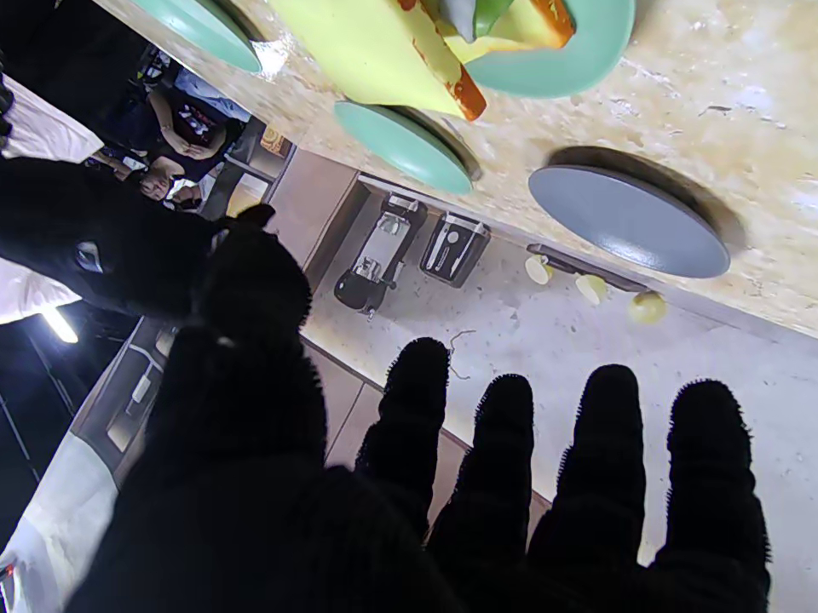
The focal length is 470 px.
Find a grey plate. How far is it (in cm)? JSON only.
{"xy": [613, 209], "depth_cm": 40.9}
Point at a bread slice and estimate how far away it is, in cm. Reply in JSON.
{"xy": [534, 26], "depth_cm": 21.8}
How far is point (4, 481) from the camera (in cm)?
267.6
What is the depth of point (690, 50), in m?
0.209
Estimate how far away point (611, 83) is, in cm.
26.0
